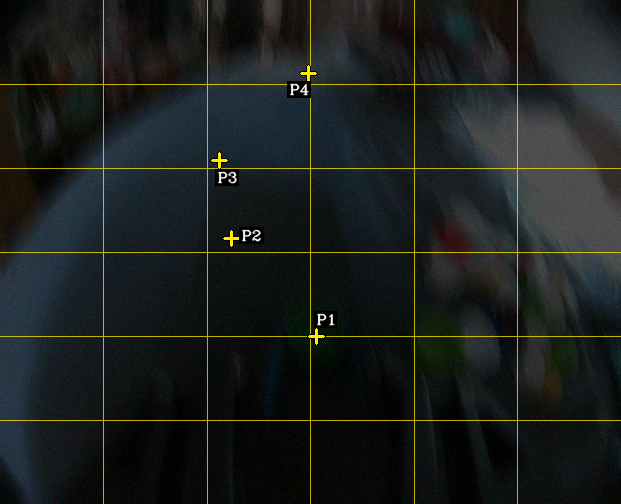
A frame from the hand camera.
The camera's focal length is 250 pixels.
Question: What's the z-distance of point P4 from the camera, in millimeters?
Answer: 597 mm.

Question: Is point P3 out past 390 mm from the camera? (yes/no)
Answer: No.

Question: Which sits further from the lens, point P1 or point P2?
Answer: Point P2.

